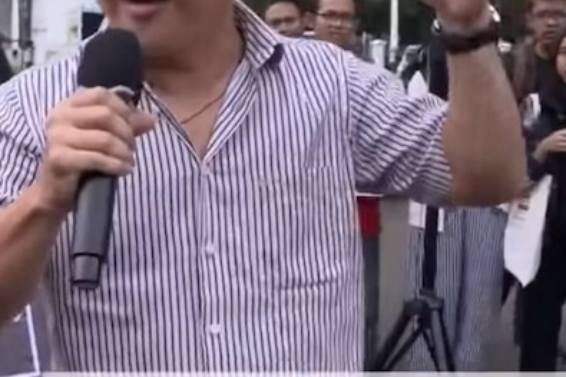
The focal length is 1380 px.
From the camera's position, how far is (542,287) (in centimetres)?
607

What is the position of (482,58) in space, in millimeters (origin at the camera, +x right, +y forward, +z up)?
(269, 1865, 176)

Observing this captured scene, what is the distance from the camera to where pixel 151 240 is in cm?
186

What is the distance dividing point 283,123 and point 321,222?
0.15 m

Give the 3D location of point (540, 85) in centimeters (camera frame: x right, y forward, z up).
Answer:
(113, 605, 45)

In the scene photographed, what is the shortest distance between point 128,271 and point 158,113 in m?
0.22

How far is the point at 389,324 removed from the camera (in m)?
7.55

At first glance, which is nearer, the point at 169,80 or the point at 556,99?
the point at 169,80

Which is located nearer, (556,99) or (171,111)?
(171,111)

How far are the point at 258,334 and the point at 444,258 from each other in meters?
3.83

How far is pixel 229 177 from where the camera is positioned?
191 cm

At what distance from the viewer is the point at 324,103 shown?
2.01 metres

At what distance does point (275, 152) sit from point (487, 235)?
3907mm

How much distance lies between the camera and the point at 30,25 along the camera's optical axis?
31.6m

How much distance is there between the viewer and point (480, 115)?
1.90 meters

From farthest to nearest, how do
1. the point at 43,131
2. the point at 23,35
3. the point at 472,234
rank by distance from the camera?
the point at 23,35 → the point at 472,234 → the point at 43,131

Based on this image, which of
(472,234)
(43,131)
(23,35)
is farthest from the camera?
(23,35)

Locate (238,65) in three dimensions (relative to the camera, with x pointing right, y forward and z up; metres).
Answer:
(-0.06, 2.00, 0.18)

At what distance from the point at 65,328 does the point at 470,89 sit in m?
0.64

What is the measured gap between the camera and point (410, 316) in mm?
4862

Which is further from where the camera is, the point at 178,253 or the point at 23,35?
the point at 23,35

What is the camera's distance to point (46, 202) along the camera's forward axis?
1.56m

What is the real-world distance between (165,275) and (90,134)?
0.41 metres
